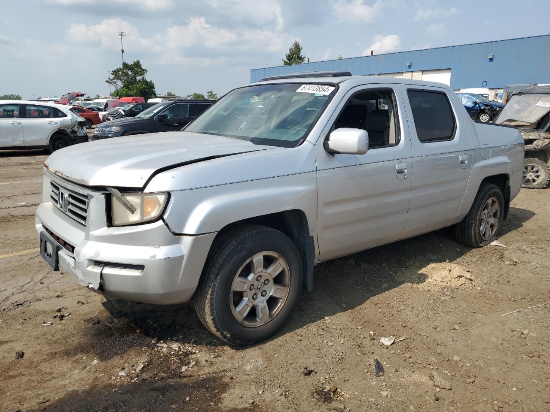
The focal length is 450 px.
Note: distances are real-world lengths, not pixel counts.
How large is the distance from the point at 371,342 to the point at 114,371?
1748mm

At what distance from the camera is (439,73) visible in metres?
43.3

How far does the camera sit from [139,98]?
1657 inches

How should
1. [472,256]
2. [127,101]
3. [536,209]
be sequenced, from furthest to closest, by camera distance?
[127,101] → [536,209] → [472,256]

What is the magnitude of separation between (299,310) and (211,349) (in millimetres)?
857

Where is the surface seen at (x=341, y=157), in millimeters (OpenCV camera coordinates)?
(503, -366, 3422)

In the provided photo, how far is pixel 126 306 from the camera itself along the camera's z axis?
3676 mm

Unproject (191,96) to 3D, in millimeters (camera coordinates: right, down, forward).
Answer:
(-10511, -13879, 57062)

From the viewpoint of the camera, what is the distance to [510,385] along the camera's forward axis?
110 inches

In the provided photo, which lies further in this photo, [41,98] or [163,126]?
[41,98]

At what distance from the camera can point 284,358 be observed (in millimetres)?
3020

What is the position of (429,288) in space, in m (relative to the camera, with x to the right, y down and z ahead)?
(1.44, 0.77, 4.21)

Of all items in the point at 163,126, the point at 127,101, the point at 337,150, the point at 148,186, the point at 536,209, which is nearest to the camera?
the point at 148,186

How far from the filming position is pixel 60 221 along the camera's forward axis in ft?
10.3

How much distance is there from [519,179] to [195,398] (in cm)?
489

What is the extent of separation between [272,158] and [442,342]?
1.82m

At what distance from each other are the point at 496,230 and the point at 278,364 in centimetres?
373

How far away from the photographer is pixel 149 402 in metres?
2.53

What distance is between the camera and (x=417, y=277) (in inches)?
175

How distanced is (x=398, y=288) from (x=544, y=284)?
57.2 inches

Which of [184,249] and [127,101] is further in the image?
[127,101]

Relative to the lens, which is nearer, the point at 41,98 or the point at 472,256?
the point at 472,256

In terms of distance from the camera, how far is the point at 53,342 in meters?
3.14
